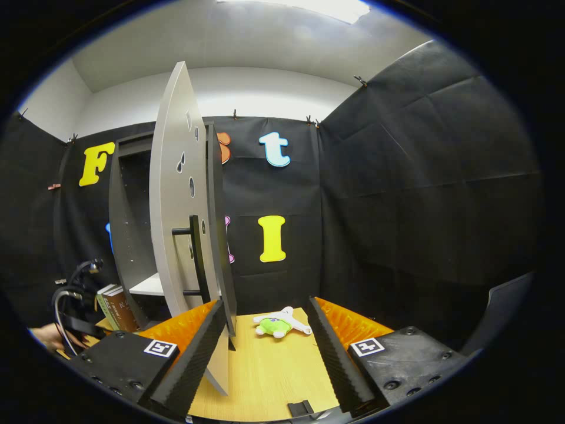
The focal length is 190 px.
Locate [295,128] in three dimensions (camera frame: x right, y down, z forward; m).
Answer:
(0.103, -0.659, 1.192)

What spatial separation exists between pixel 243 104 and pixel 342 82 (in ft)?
4.103

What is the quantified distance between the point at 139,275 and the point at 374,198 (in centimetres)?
105.4

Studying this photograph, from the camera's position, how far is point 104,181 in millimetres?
673

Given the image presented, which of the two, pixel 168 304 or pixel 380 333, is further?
pixel 168 304

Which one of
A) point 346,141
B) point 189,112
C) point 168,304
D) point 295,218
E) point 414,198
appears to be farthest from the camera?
point 295,218

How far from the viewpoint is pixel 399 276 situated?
0.627 m

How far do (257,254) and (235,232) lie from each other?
0.623 ft

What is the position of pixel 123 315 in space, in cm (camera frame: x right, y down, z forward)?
(-66.0, 50.3, 46.4)

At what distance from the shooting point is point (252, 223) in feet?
3.429

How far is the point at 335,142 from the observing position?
1.038 meters

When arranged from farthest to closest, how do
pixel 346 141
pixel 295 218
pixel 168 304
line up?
pixel 295 218, pixel 346 141, pixel 168 304

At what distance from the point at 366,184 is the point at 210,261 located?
0.760m

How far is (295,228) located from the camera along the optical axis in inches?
44.35

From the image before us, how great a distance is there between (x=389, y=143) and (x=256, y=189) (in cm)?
74.9

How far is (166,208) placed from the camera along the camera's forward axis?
7.72 inches

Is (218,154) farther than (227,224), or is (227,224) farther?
(227,224)

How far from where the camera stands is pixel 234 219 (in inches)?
39.90

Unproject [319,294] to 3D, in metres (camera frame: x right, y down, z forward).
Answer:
(0.267, 0.634, 1.159)

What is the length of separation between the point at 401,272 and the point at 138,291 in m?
0.989

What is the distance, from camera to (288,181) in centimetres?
113.1

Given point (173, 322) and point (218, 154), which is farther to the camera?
point (218, 154)

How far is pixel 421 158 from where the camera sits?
0.528m
